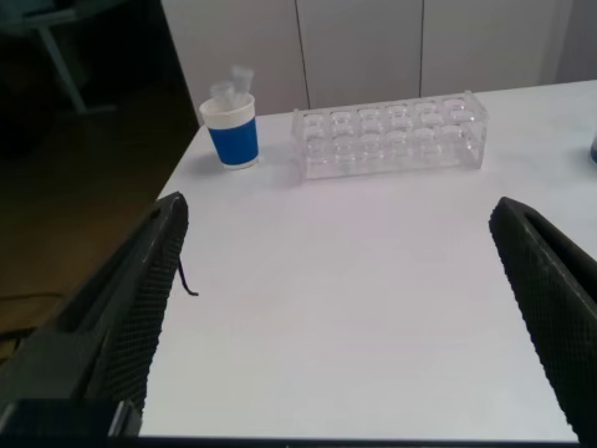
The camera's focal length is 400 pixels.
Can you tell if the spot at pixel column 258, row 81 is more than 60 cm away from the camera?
Yes
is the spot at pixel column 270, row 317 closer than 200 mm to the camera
No
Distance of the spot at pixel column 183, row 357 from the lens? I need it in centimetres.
It's roughly 34.8 cm from the lens.
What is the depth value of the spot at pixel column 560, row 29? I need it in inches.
About 40.0 in from the camera.
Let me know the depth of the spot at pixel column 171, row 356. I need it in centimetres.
35.1 cm from the camera.
